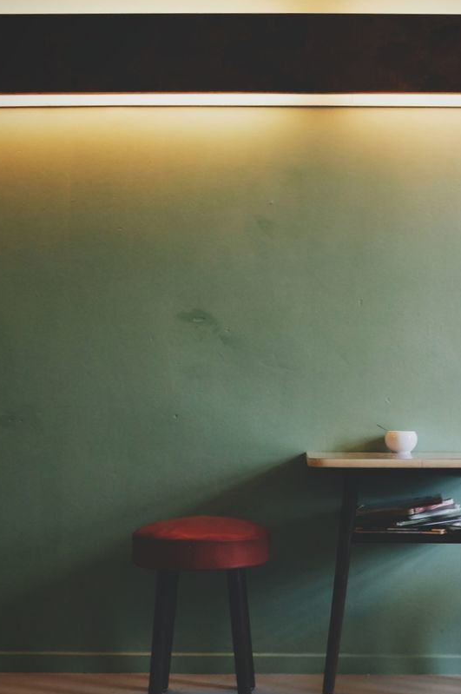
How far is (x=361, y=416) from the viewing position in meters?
3.43

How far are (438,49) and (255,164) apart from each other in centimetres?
83

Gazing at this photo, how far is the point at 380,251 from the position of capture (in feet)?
11.4

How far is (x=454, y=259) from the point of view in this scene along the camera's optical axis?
3.46 metres

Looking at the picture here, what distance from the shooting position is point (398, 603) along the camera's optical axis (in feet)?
11.0

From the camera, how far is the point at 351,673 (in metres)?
3.34

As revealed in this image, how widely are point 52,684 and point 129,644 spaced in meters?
0.32

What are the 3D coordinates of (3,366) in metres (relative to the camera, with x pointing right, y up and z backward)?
(-0.91, -0.08, -3.56)

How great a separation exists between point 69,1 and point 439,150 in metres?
1.62

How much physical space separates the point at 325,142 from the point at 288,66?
1.11ft

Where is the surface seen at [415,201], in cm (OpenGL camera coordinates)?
(74, 58, -348)

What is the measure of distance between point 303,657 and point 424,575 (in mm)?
577

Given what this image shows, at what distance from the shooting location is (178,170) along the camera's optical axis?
3547 millimetres

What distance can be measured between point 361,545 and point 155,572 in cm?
83

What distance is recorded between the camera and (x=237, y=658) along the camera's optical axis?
2.91 m

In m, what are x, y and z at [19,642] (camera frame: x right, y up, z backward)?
(-0.83, -1.17, -3.45)

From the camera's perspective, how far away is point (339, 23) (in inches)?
133

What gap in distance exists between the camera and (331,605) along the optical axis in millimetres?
3289
